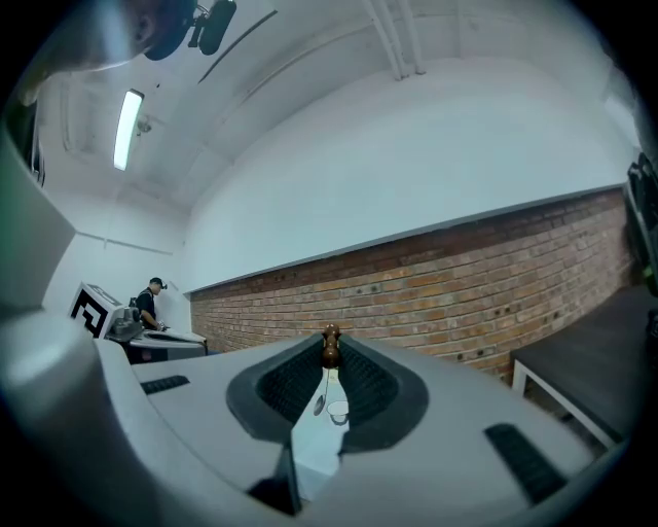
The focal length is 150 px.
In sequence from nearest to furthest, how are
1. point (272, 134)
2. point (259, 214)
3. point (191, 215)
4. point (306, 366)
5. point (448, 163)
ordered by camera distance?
point (306, 366), point (448, 163), point (259, 214), point (272, 134), point (191, 215)

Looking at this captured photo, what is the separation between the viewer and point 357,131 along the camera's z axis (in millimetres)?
845

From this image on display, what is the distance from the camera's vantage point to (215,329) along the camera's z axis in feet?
5.08

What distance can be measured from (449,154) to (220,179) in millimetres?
2619

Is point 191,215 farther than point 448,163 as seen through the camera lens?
Yes

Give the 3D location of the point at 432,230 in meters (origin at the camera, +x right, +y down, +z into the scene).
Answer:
(0.479, -0.143, 0.648)

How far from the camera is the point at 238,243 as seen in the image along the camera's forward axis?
1243 millimetres

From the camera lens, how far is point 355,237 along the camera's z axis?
747 millimetres

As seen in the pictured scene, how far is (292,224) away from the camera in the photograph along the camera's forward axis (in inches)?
37.66

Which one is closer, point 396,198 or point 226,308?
point 396,198

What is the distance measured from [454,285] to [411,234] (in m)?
0.32

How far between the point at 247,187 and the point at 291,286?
1.09 m

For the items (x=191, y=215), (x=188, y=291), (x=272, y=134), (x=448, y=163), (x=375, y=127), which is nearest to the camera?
(x=448, y=163)

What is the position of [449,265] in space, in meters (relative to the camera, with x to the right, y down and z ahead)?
(0.571, 0.023, 0.636)

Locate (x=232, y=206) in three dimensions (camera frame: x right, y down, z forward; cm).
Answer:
(-102.8, -56.8, 142.9)

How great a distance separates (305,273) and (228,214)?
1.16m

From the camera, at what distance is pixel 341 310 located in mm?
861

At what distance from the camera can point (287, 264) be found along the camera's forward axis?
941 millimetres

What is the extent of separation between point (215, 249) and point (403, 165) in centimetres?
185.8

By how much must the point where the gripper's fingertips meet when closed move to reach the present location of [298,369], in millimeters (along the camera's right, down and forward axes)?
(-9, 2, -38)

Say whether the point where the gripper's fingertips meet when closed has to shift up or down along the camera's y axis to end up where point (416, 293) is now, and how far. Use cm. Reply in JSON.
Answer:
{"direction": "down", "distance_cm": 11.1}

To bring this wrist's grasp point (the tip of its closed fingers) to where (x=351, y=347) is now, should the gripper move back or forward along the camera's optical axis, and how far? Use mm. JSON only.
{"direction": "back", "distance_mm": 26}

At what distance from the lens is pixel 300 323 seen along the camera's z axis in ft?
3.21

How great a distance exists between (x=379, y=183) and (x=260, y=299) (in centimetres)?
119.2

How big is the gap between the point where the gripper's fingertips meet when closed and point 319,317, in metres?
0.87

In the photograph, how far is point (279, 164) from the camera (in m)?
1.16

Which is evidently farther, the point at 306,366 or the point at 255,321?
the point at 255,321
